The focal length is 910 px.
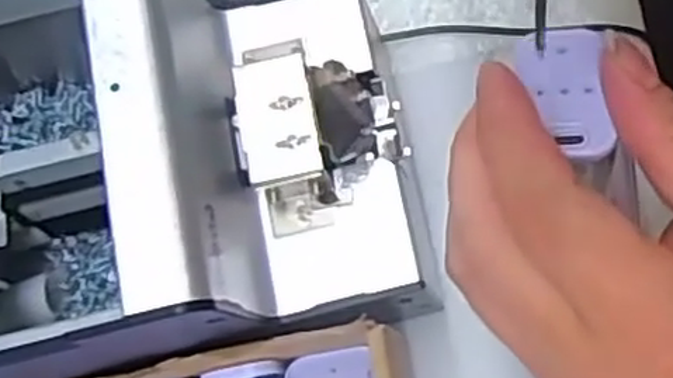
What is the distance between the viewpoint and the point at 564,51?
9.87 inches

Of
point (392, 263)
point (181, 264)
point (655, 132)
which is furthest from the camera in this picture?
point (392, 263)

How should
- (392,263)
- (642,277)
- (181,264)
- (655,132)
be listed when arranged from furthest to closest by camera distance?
(392,263) > (181,264) > (655,132) > (642,277)

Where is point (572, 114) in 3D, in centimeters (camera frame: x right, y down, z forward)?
(6.5, -2.1, 24.5)

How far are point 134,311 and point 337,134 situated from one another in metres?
0.108

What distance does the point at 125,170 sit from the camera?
0.283 metres

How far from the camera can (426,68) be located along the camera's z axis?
420mm

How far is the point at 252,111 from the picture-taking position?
1.062 feet

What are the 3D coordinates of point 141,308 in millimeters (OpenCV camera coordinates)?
(-53, 33, 271)

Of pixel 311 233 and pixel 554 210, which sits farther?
pixel 311 233

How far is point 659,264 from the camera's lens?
0.212m

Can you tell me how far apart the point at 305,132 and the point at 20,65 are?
0.132 meters

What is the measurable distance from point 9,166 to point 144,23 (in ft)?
0.206

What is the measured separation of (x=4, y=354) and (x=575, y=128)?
174 millimetres

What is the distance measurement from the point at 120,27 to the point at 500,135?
13.0 cm

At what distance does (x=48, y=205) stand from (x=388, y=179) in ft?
0.374

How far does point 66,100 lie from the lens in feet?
1.233

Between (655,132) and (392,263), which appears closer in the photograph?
(655,132)

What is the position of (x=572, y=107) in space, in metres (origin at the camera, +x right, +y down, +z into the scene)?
(0.066, -0.023, 0.246)

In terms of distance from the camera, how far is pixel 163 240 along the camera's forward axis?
27.6 cm

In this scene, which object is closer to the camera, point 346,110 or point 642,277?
point 642,277

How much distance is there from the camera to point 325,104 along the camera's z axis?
1.143 ft

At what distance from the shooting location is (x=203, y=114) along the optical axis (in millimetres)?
348
